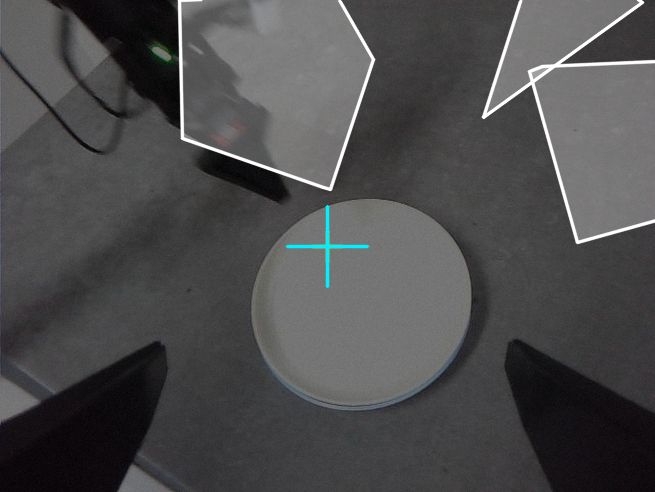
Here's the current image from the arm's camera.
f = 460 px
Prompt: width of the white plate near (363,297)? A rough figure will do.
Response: 8 inches

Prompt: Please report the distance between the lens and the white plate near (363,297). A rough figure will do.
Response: 18 inches

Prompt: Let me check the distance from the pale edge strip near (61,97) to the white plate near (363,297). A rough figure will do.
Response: 27 inches

